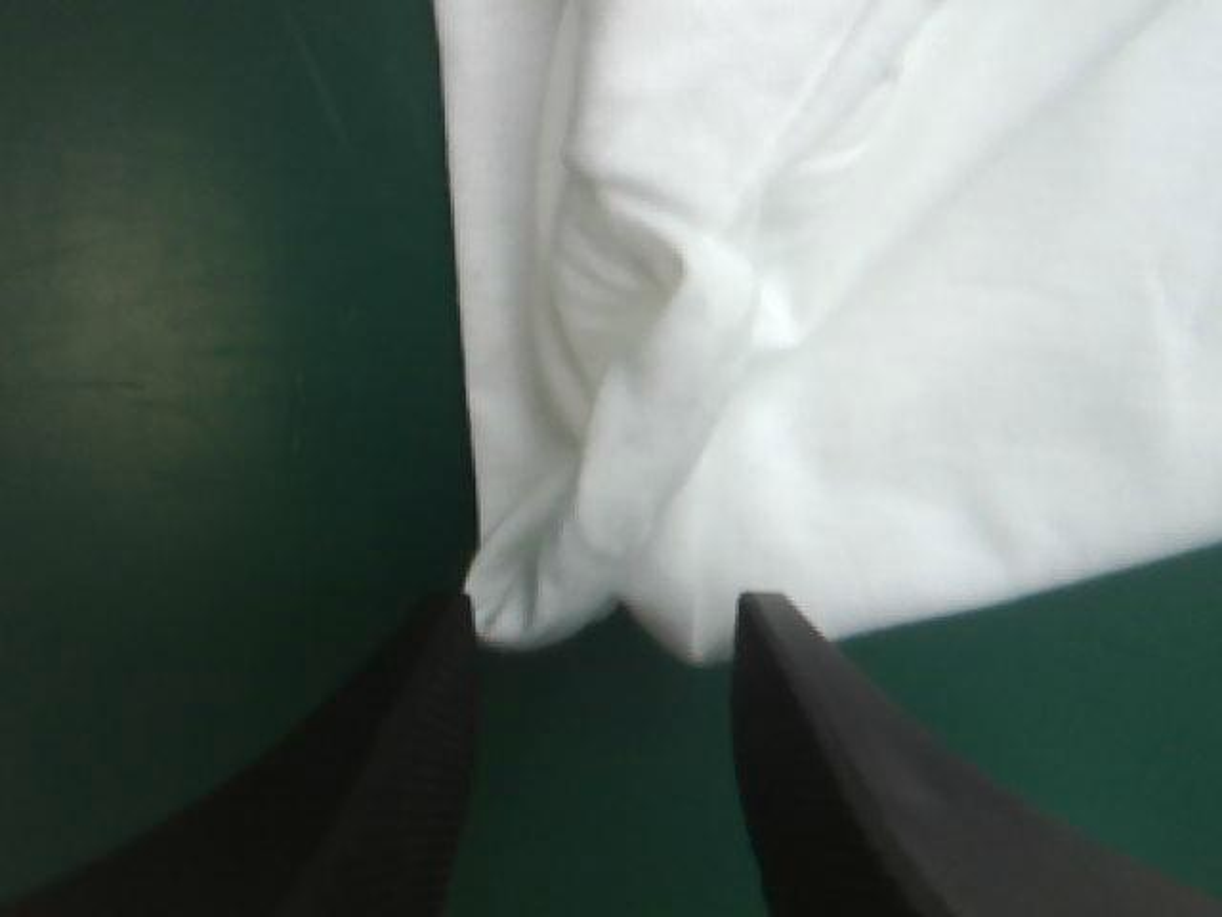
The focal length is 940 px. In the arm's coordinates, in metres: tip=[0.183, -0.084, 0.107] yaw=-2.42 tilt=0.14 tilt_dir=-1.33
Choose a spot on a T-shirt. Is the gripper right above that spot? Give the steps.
T-shirt: pixel (821, 287)
Where the gripper would land: (606, 605)
Offset right in the picture ≈ 0.033 m
Offset up in the picture ≈ 0.043 m
Picture right, in the arm's axes = (cos(yaw), sin(yaw)) = (cos(-2.42), sin(-2.42)) = (-0.751, -0.661)
Picture up, in the arm's axes = (-sin(yaw), cos(yaw)) = (0.661, -0.751)
Move = offset right × picture right + offset up × picture up = 0.033 × (-0.751, -0.661) + 0.043 × (0.661, -0.751) = (0.004, -0.054) m
Goal = tip + move = (0.183, -0.084) + (0.004, -0.054) = (0.187, -0.138) m
Distance to move = √(0.004² + (-0.054)²) = 0.054 m
Lined up (within 0.02 m)? 0.054 ≥ 0.02, so no
